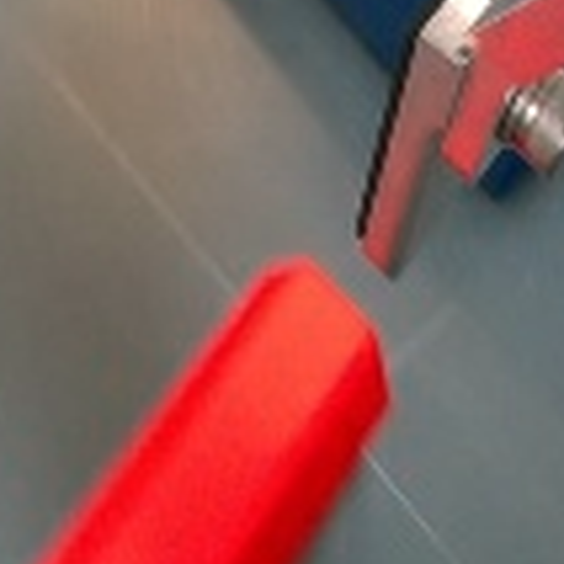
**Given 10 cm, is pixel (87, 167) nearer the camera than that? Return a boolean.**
False

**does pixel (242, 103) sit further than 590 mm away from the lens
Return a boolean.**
False

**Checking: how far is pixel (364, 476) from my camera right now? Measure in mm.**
228 mm.

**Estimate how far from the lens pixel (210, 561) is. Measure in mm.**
176 mm.

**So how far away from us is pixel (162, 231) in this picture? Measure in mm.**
244 mm.

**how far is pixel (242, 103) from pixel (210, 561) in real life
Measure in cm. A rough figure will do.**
12 cm.

